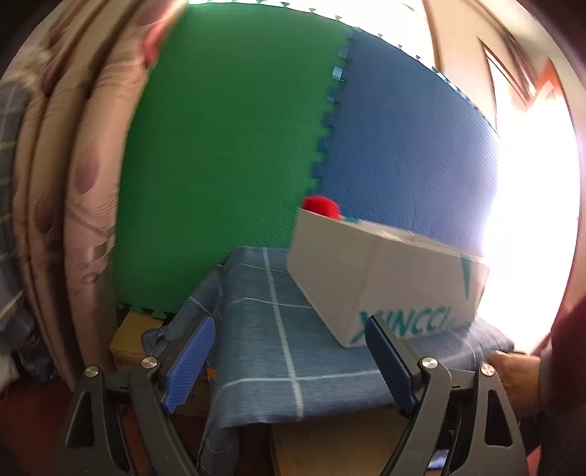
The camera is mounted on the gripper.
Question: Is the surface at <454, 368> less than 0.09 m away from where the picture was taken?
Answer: no

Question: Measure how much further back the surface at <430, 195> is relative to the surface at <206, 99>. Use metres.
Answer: around 0.198 m

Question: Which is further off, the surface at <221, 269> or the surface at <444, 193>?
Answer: the surface at <444, 193>

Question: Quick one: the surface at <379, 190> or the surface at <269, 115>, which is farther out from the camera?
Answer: the surface at <379, 190>

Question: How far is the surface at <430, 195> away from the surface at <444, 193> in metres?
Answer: around 0.073 m

